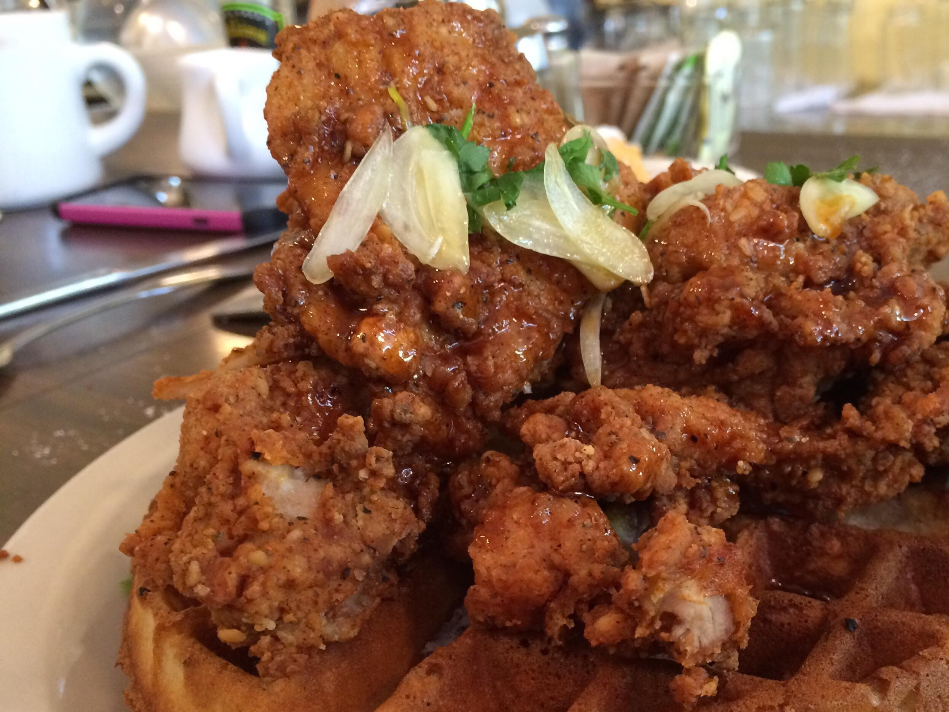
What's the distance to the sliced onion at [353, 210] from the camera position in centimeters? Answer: 21.3cm
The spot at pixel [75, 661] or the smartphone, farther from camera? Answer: The smartphone
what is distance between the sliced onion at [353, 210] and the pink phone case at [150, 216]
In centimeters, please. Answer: 38.5cm
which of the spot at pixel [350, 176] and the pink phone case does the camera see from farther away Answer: The pink phone case
